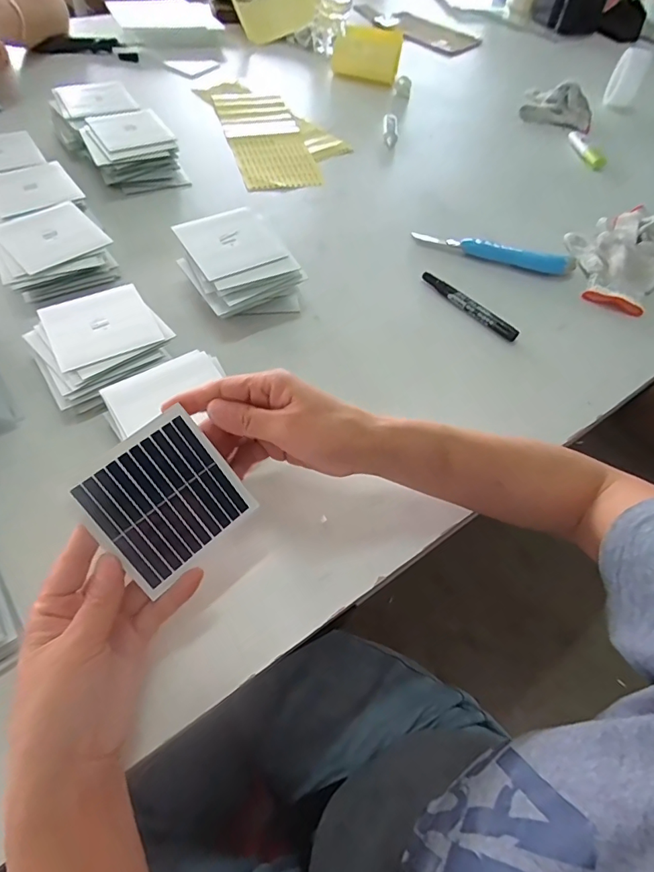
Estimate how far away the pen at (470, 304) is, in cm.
53.0
